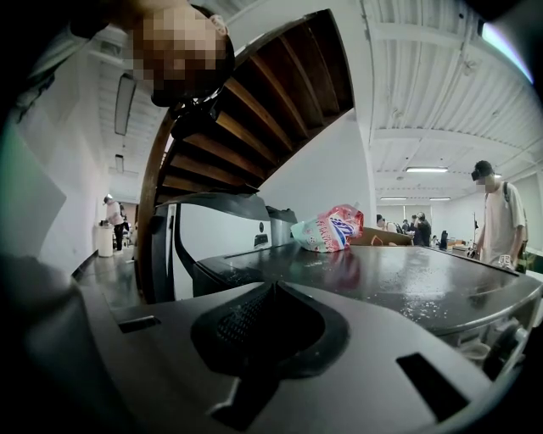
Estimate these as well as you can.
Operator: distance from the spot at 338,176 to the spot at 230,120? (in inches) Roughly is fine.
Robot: Around 58in.
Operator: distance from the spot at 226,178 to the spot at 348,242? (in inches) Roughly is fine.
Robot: Around 66in.
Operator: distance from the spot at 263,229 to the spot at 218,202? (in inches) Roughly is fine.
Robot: Around 13in.
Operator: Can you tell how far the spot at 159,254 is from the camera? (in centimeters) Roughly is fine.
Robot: Around 54cm.
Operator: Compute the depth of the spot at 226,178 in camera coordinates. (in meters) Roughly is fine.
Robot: Around 1.69m.
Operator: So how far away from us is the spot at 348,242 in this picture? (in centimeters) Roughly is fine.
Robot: Around 47cm.
